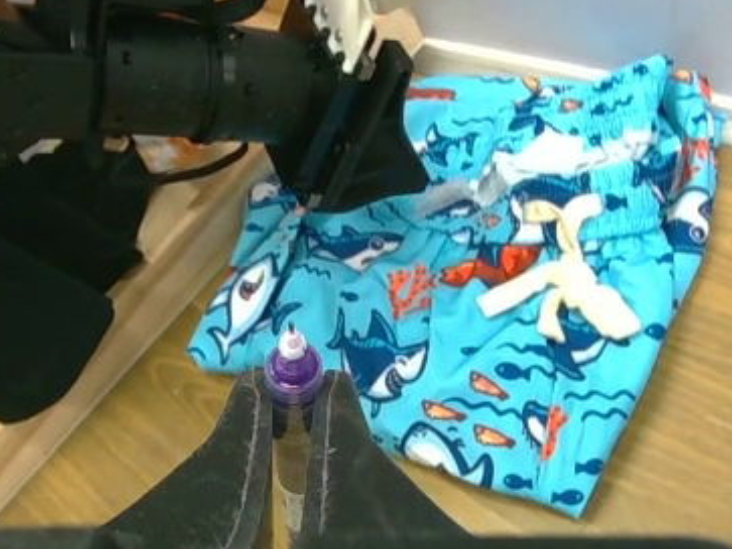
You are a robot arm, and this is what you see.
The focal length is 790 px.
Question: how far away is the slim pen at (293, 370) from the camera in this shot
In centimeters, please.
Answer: Estimated at 13.0 cm.

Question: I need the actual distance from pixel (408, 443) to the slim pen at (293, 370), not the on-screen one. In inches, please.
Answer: Close to 12.1 in.

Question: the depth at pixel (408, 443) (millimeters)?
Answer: 427 mm from the camera.

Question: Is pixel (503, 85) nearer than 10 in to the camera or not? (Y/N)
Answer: N

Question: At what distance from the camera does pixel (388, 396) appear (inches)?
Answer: It's roughly 17.0 in from the lens.

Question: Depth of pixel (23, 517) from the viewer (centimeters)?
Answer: Somewhere near 53.8 cm.

